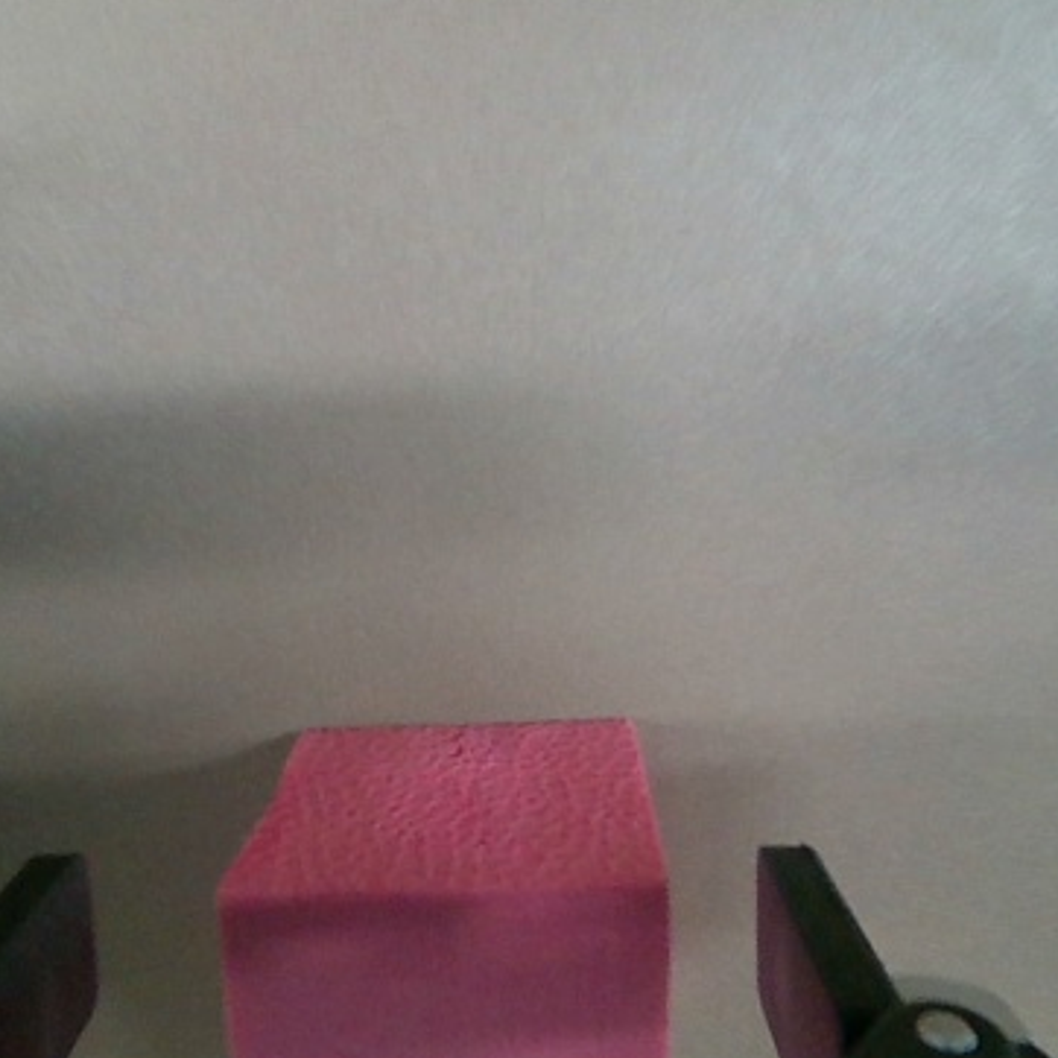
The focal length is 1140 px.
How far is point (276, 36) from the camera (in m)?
0.19
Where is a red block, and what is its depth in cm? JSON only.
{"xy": [448, 930], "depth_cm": 14.0}
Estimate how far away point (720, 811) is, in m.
0.20
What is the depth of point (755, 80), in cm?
18.7
